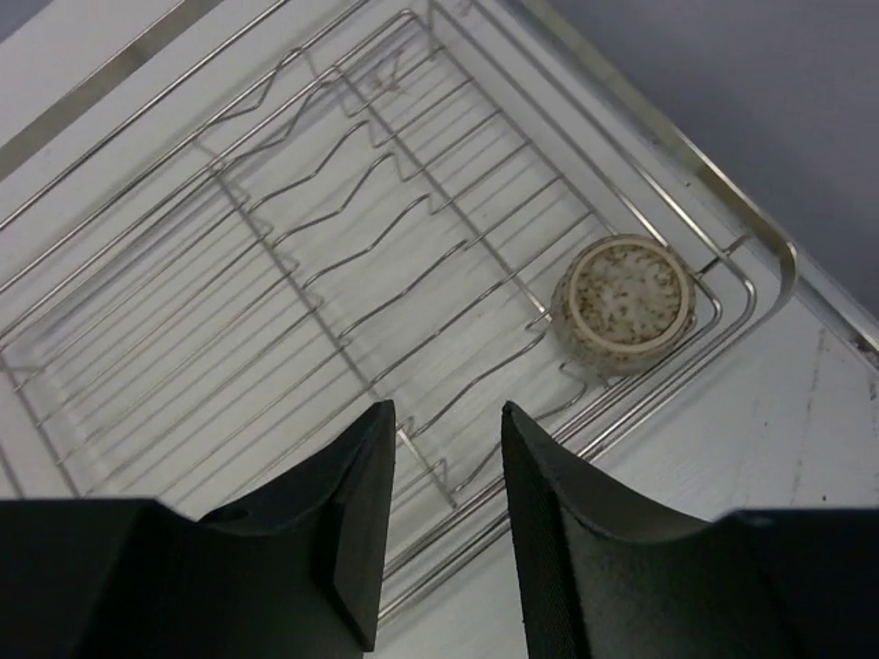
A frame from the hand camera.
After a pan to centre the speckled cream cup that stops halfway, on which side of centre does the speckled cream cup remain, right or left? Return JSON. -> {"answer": "right"}
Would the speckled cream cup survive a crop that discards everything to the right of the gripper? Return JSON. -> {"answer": "no"}
